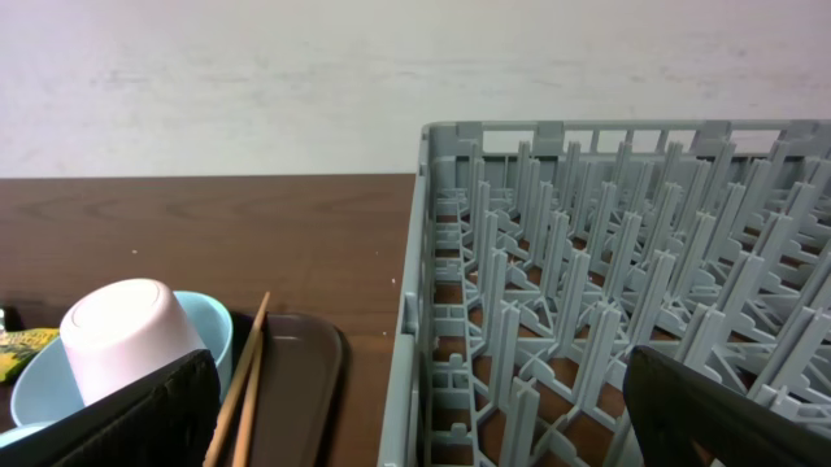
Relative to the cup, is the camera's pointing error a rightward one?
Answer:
Yes.
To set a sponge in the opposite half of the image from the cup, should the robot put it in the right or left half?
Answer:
Right.
